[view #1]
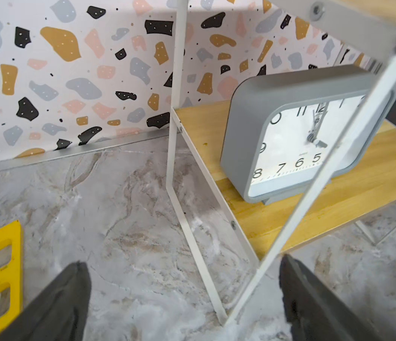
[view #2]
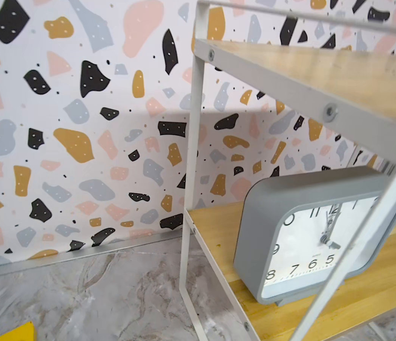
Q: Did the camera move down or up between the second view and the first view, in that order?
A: down
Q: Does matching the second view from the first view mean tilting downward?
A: no
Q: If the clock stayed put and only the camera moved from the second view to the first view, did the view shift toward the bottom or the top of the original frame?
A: the bottom
